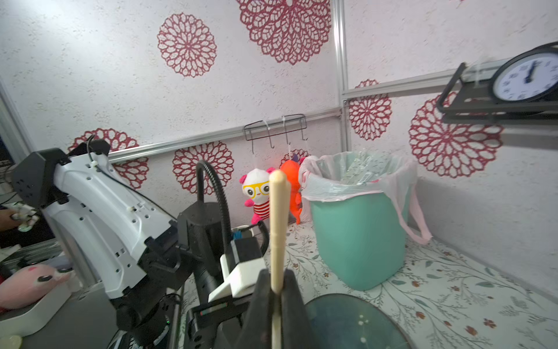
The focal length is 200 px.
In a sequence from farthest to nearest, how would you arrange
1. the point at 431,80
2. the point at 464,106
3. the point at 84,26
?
the point at 84,26
the point at 431,80
the point at 464,106

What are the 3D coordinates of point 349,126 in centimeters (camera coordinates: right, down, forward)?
(31.7, -18.0, 84.7)

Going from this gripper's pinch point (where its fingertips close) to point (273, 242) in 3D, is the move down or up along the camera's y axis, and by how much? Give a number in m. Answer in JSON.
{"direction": "up", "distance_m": 0.025}

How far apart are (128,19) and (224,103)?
1.085ft

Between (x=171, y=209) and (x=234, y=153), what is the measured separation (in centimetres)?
29.2

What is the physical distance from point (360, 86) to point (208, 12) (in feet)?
1.893

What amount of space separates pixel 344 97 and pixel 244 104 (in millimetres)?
414

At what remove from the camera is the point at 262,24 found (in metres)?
0.679

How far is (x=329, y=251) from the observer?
1.624 ft

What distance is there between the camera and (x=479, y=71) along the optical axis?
16.10 inches

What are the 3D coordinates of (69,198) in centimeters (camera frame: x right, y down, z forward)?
(-35.7, 4.4, 33.5)

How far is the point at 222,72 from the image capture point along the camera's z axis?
66.4 cm

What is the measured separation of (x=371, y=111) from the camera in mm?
726

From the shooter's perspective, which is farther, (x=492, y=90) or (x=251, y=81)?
(x=251, y=81)

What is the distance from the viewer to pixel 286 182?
6.9 centimetres

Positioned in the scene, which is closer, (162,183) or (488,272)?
(488,272)

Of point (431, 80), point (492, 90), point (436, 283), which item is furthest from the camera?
point (431, 80)

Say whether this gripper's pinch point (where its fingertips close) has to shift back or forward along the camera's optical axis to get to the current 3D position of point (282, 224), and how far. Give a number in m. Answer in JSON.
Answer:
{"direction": "back", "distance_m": 0.023}

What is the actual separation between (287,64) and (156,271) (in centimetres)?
71.2

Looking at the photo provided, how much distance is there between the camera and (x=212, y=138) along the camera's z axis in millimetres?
673

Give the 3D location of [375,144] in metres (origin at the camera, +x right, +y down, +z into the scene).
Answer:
(0.376, -0.095, 0.741)

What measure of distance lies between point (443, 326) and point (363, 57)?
73.9 cm

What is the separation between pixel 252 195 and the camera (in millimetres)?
683

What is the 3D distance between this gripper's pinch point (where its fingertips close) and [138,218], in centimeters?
30.6

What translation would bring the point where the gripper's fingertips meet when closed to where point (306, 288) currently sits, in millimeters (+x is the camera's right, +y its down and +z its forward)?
(74, 228, 398)

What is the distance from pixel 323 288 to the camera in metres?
0.484

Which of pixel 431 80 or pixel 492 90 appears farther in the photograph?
pixel 431 80
